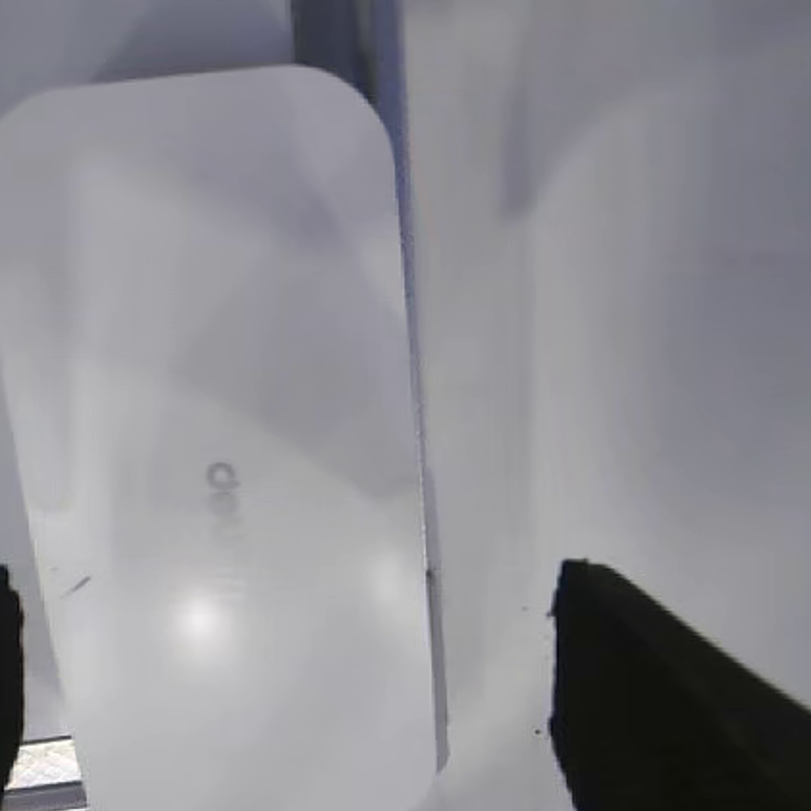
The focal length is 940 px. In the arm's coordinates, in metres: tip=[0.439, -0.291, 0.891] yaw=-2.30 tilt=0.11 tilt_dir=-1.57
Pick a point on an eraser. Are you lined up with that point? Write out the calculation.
Eraser: pixel (212, 451)
Going straight down, the gripper lands at: (264, 513)
Gap right in the picture ≈ -0.008 m
Gap up in the picture ≈ 0.010 m
Picture right, in the arm's axes = (cos(yaw), sin(yaw)) = (cos(-2.30), sin(-2.30)) = (-0.666, -0.746)
Picture up, in the arm's axes = (-sin(yaw), cos(yaw)) = (0.746, -0.666)
Move = gap right · picture right + gap up · picture up = -0.008 · (-0.666, -0.746) + 0.010 · (0.746, -0.666) = (0.013, -0.001) m
Target = tip + move = (0.439, -0.291) + (0.013, -0.001) = (0.452, -0.292) m
Distance to move = √(0.013² + (-0.001)²) = 0.013 m
Lined up (within 0.02 m)? 0.013 < 0.02, so yes
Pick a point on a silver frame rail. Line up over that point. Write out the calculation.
Silver frame rail: pixel (340, 35)
Going straight down, the gripper lands at: (264, 513)
Gap right in the picture ≈ 0.017 m
Gap up in the picture ≈ 0.073 m
Picture right, in the arm's axes = (cos(yaw), sin(yaw)) = (cos(-2.30), sin(-2.30)) = (-0.666, -0.746)
Picture up, in the arm's axes = (-sin(yaw), cos(yaw)) = (0.746, -0.666)
Move = gap right · picture right + gap up · picture up = 0.017 · (-0.666, -0.746) + 0.073 · (0.746, -0.666) = (0.043, -0.061) m
Target = tip + move = (0.439, -0.291) + (0.043, -0.061) = (0.482, -0.352) m
Distance to move = √(0.043² + (-0.061)²) = 0.075 m
Already lined up (within 0.02 m)? 0.075 ≥ 0.02, so no
